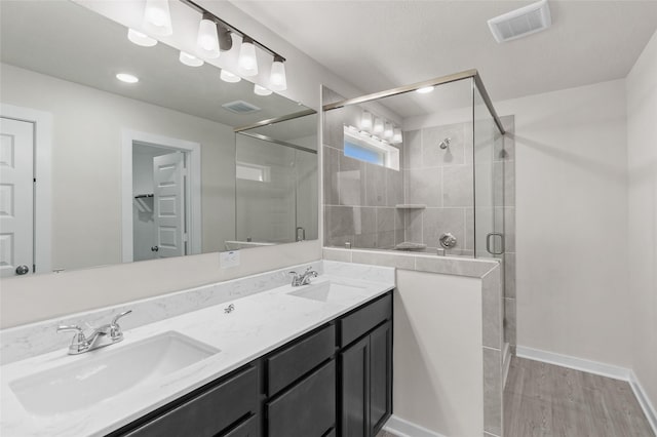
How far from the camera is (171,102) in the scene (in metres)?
1.45

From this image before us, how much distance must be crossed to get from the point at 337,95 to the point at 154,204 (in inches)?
68.2

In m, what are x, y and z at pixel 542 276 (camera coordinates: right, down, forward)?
(2.02, 0.55, 2.96)

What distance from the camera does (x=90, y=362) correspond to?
1.02m

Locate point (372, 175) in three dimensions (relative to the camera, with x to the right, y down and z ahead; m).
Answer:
(0.41, -0.40, 2.96)

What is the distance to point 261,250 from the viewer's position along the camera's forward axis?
190 cm

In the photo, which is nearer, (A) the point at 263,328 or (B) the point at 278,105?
(A) the point at 263,328

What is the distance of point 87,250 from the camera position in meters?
1.18

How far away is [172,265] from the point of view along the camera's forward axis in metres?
1.46

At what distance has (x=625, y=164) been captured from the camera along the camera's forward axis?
2625 millimetres

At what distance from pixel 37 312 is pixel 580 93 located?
156 inches

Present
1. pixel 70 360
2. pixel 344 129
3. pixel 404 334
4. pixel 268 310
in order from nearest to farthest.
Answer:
pixel 70 360
pixel 268 310
pixel 404 334
pixel 344 129

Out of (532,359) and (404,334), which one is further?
(532,359)

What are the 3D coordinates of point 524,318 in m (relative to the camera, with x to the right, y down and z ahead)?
(1.91, 0.98, 3.05)

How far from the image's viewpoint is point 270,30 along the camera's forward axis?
6.42ft

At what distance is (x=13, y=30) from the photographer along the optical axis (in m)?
1.02

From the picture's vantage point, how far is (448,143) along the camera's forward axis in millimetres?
3275

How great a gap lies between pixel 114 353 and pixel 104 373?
65mm

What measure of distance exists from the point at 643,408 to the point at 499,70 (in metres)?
2.67

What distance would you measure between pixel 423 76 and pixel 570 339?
2698mm

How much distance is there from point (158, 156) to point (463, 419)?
2117 mm

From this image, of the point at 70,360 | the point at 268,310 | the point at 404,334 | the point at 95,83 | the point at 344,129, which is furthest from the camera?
the point at 344,129
